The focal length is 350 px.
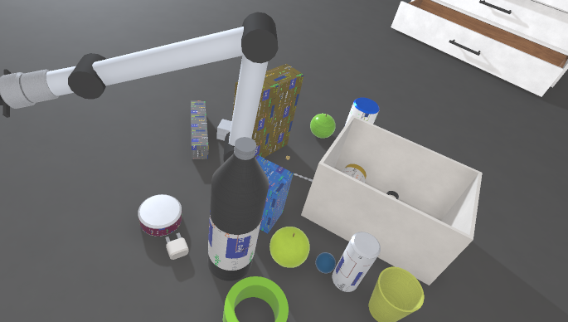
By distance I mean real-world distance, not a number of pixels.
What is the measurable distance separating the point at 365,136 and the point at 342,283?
34.1cm

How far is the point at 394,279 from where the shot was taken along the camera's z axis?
67.4cm

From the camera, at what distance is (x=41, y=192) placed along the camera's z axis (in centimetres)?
73.5

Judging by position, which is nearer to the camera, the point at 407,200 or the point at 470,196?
the point at 470,196

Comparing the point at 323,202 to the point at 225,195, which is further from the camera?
the point at 323,202

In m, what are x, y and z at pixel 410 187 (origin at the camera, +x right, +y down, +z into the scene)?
(0.305, 0.063, 0.865)

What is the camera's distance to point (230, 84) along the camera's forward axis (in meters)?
1.138

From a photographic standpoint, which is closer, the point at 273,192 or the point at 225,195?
the point at 225,195

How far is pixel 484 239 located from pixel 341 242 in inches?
14.23

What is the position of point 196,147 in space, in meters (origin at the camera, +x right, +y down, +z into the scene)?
(-0.212, -0.033, 0.849)

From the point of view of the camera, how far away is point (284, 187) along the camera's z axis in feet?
2.273

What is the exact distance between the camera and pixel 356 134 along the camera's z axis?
85.1cm

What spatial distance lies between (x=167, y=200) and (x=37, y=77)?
0.325 meters

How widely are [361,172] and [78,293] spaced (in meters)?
0.627

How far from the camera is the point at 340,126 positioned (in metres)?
1.078

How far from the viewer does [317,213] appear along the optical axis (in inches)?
30.78

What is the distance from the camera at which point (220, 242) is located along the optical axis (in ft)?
1.935
